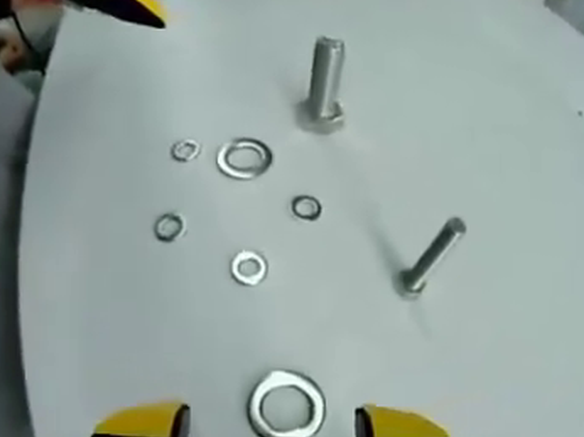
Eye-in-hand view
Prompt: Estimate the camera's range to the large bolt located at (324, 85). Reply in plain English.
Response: Seen from the camera, the large bolt located at (324, 85) lies at a depth of 22.1 centimetres.

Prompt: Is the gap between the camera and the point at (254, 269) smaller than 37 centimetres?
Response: yes

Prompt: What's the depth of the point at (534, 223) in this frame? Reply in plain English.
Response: The camera is separated from the point at (534, 223) by 22.0 centimetres.

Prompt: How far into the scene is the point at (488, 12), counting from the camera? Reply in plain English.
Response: The distance from the camera to the point at (488, 12) comes out to 49.2 centimetres.

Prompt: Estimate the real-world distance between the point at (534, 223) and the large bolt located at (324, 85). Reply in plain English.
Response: The real-world distance between the point at (534, 223) and the large bolt located at (324, 85) is approximately 17.8 centimetres.

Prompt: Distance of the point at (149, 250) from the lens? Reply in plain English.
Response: The point at (149, 250) lies at roughly 18.7 centimetres from the camera.

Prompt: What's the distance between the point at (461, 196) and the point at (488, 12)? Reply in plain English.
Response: The straight-line distance between the point at (461, 196) and the point at (488, 12) is 50.6 centimetres.

